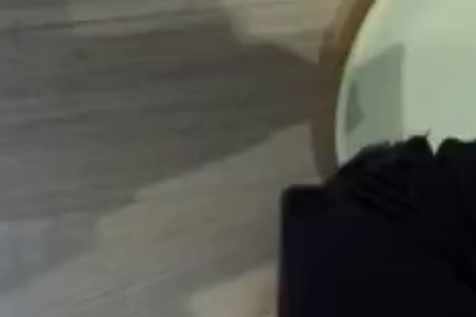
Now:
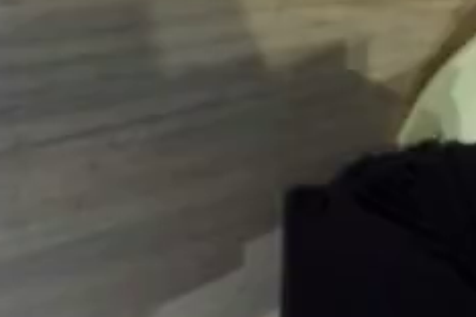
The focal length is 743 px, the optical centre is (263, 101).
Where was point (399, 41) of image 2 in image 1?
out of view
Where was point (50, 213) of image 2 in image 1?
[45, 91]
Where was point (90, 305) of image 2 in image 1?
[85, 180]
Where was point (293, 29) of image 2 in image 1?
out of view
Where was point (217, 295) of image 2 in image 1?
[202, 192]
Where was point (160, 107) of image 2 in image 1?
[136, 10]
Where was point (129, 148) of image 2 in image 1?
[111, 43]
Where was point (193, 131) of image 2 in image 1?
[167, 35]
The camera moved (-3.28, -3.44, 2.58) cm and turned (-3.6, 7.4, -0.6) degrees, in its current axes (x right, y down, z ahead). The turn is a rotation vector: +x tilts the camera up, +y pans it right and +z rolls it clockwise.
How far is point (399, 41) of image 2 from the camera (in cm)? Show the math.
Same point in image 1: out of view, so can't triangulate
Estimated depth ≈ 18.7 cm
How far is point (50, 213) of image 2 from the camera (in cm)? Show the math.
Same point in image 1: (45, 91)
Lens distortion: small
With the camera's turn undone = (45, 91) rotated by (3.6, -7.4, 0.6) degrees = (-64, 40)
Shift in y = 40 − 213 = -173 px
Pixels from centre = 40 − 101 = -61 px
Depth = (focal length × move down − pixels from centre × move ahead) ÷ shift = (743 × (-3.44) − (-61) × 2.58) ÷ (-173) = (-2555.92 − (-157.38)) ÷ (-173) = -2398.54 ÷ (-173) = 13.9 cm
